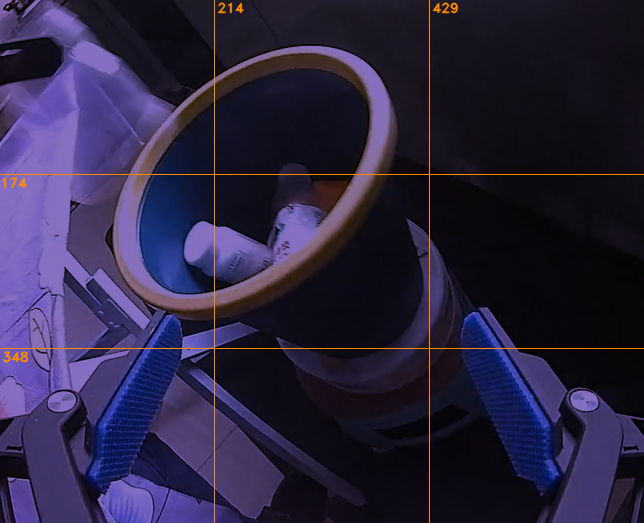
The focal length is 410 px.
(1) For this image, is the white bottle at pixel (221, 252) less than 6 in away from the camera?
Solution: no
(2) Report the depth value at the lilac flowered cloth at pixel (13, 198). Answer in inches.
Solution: 13.8 in
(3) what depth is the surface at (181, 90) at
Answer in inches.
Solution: 68.2 in
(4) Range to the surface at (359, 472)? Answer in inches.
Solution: 29.0 in
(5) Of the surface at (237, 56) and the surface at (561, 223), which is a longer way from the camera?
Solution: the surface at (237, 56)
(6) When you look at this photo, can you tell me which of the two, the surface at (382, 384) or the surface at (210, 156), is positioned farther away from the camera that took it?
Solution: the surface at (382, 384)
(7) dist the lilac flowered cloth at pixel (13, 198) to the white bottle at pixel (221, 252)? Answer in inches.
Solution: 10.0 in
